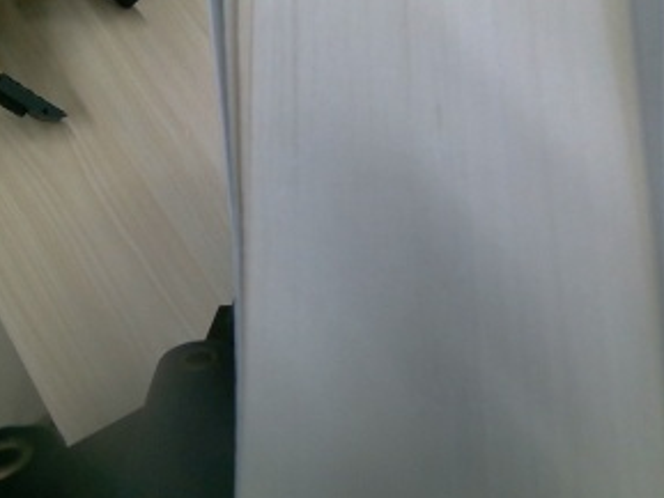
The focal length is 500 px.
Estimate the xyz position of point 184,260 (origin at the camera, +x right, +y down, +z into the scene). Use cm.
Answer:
(-8.6, 0.7, 29.0)

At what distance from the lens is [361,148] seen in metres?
0.069

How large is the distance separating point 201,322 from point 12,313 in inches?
4.31

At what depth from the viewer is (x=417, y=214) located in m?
0.067

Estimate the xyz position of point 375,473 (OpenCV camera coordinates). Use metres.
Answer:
(0.005, 0.028, 0.062)

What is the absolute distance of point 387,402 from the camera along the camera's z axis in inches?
2.50

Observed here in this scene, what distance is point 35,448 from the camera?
0.062 metres

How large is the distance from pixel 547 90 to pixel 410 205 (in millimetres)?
25

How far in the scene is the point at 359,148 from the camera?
69mm

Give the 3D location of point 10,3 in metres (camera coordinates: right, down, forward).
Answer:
(-0.217, -0.166, 0.330)

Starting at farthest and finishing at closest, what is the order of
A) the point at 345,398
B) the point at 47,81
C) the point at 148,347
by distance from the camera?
the point at 47,81
the point at 148,347
the point at 345,398

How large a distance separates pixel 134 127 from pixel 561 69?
11.49 inches

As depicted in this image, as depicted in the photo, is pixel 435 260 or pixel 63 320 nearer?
pixel 435 260

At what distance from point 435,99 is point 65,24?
346 mm

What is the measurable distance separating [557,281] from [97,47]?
0.345 meters

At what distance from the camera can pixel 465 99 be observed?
69 millimetres

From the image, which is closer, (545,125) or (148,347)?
(545,125)

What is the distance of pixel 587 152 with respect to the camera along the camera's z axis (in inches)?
2.65

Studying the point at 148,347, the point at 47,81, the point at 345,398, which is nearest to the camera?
the point at 345,398

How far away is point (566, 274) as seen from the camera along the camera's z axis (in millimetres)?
66

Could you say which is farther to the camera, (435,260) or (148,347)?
(148,347)

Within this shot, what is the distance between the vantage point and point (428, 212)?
0.067m
